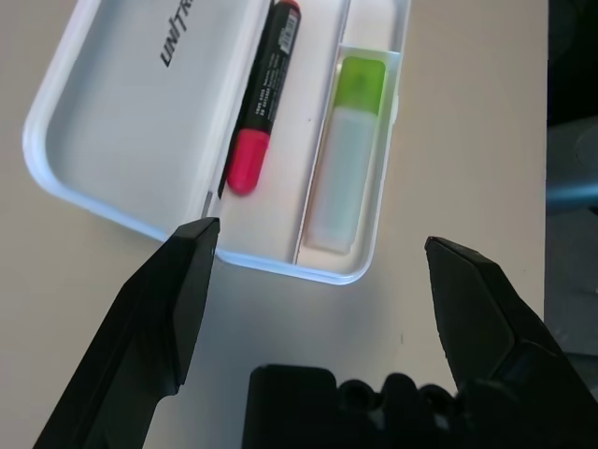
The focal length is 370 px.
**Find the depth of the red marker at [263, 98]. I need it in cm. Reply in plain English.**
The estimated depth of the red marker at [263, 98] from the camera is 20.6 cm.

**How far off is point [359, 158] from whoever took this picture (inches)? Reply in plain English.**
In camera coordinates, point [359, 158] has a depth of 7.9 in.

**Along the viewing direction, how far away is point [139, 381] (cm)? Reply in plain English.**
The camera is separated from point [139, 381] by 7.4 cm.

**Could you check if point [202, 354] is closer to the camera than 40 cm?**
Yes

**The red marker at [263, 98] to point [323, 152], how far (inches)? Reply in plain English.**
The actual distance between the red marker at [263, 98] and point [323, 152] is close to 1.8 in.

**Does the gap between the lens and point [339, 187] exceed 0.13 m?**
Yes

